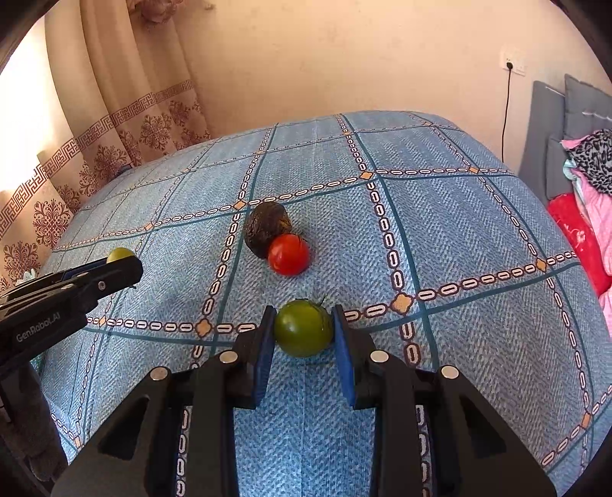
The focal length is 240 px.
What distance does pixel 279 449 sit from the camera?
0.285 feet

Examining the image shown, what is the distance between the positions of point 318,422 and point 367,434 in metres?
0.025

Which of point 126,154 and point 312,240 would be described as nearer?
point 312,240

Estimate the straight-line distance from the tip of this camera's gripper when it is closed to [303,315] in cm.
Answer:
2.3

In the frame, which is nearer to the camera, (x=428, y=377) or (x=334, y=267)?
(x=428, y=377)

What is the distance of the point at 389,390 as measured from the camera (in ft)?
0.191

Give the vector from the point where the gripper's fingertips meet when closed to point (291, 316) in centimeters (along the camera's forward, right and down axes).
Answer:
(-2.2, -0.7, -0.6)

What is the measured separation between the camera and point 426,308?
0.117 metres

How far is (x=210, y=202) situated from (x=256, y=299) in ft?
0.482

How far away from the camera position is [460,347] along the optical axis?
0.315 feet

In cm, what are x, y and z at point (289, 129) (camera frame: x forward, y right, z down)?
(37.2, -2.5, -21.3)

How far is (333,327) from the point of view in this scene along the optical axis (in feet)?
0.361

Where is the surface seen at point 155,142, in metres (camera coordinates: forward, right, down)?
(0.638, -0.518, -0.380)

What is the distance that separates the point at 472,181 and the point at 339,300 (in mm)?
182

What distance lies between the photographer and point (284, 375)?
4.48 inches

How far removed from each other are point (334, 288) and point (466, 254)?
95 mm

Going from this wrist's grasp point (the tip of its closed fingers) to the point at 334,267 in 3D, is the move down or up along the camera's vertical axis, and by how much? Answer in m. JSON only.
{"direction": "up", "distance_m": 0.026}

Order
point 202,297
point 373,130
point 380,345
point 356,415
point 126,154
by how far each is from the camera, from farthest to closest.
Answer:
point 126,154, point 373,130, point 202,297, point 380,345, point 356,415

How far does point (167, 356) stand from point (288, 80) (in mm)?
1050

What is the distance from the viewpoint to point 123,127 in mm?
499

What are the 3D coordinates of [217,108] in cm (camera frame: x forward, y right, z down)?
(90.3, -40.5, -66.9)

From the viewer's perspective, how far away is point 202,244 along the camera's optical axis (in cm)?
20.2

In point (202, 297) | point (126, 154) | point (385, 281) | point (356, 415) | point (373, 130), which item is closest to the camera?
point (356, 415)

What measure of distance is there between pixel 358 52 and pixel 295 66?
27.4 centimetres

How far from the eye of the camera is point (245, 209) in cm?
22.3

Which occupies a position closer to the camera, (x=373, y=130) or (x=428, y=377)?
(x=428, y=377)

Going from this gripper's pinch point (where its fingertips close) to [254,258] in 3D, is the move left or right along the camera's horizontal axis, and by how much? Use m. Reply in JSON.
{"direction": "left", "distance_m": 0.039}
